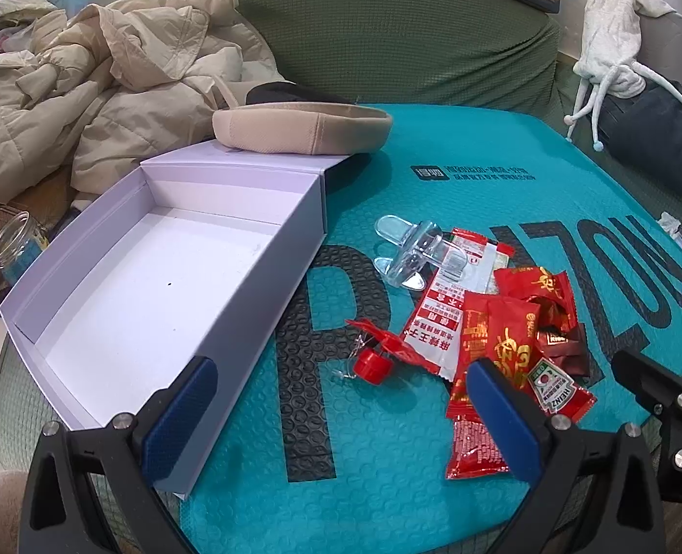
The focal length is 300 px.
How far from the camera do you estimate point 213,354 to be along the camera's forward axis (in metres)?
0.127

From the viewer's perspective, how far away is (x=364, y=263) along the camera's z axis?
232mm

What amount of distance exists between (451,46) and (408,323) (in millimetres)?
629

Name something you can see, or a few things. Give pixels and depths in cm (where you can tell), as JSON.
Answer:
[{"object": "open white box", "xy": [157, 295], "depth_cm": 20.7}, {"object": "beige hat", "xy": [303, 128], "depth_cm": 22.8}, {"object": "clear plastic clip", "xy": [413, 251]}, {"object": "Heinz ketchup sachet", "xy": [554, 387], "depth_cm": 13.7}]

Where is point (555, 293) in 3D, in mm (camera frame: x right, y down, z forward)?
(150, 13, 171)

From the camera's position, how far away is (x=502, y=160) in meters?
0.368

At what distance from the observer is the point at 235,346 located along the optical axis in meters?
0.145

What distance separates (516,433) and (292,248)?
0.531ft

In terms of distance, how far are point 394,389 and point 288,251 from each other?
106mm

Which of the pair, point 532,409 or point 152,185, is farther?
point 152,185

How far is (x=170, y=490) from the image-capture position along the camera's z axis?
0.327 feet

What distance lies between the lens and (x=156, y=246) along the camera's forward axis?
0.246 m

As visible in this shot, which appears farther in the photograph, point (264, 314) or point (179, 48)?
point (179, 48)

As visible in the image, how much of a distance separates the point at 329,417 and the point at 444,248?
0.484 feet

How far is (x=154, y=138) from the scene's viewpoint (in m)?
0.340

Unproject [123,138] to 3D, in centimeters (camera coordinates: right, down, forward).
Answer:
(-31.3, -19.5, 31.1)

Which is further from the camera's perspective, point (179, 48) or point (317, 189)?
point (179, 48)

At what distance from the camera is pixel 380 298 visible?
20.9cm
